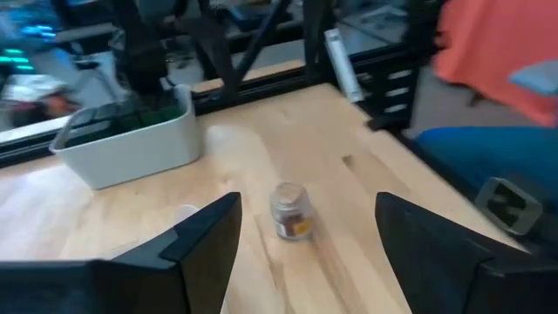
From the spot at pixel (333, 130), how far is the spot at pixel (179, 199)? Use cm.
Roughly 26.1 centimeters.
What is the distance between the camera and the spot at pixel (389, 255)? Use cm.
The depth is 9.6 centimeters.
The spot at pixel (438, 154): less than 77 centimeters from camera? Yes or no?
yes
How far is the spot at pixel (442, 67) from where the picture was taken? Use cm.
200.6 centimeters or so.
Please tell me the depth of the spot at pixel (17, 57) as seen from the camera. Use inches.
Approximately 150.9 inches.
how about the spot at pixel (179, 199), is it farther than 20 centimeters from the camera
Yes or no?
yes
